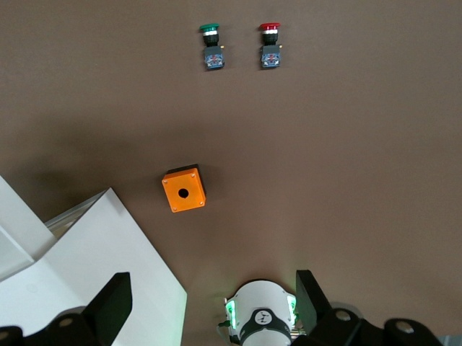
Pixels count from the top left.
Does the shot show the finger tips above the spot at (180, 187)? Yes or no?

no

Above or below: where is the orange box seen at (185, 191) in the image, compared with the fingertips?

above

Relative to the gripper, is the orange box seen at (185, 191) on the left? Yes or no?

yes

